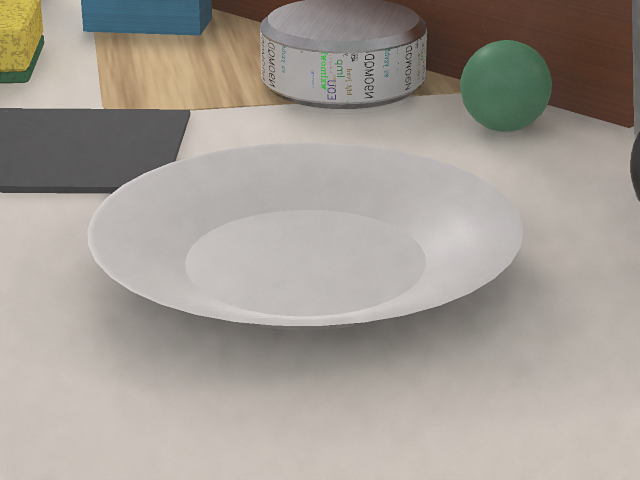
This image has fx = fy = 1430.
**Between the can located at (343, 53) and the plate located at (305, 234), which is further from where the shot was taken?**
The can.

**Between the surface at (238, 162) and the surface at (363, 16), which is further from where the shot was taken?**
The surface at (363, 16).

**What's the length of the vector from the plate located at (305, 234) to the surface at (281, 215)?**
2.1 cm.

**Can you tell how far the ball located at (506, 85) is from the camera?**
65.3 cm.

